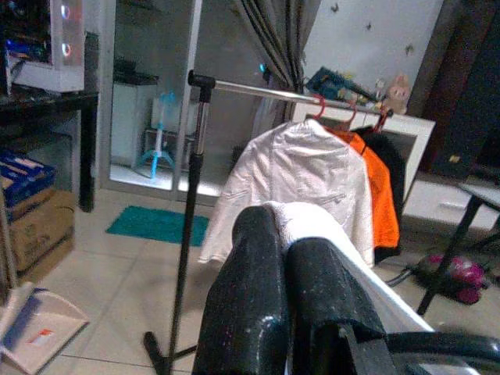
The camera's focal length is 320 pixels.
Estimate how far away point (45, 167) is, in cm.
115.2
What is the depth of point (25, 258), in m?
1.090
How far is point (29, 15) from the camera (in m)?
1.241
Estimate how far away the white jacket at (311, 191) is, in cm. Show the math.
Real span: about 41.4 cm
Edge pixels: (223, 190), (369, 193)
Span in the image = sqrt((369 - 223)^2 + (193 - 190)^2) = 146 px
Distance from the camera = focal length * real span / span in the image = 320 * 41.4 / 146 = 90.7 cm
